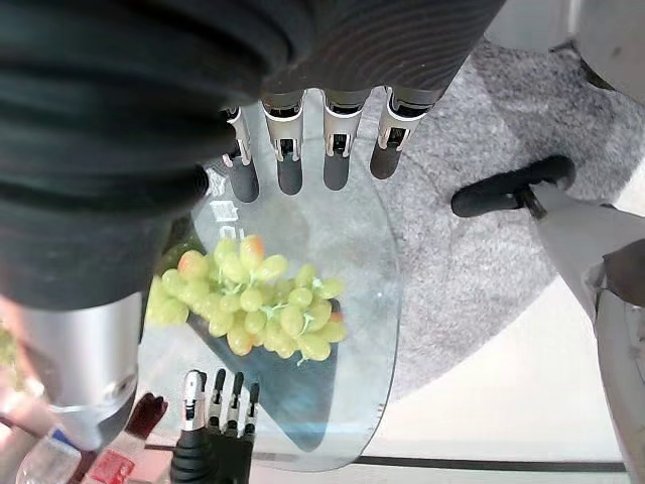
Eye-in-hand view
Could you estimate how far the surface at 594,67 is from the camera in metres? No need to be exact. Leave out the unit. 0.20
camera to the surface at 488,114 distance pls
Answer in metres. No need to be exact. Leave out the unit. 0.54
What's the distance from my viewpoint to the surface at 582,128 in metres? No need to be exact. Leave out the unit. 0.52
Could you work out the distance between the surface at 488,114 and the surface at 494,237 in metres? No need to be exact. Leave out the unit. 0.26
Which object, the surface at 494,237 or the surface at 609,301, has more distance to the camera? surface at 494,237
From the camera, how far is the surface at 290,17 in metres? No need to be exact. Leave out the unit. 0.05
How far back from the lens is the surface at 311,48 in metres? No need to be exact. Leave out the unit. 0.07
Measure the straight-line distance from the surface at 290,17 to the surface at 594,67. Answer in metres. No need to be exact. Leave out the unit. 0.24
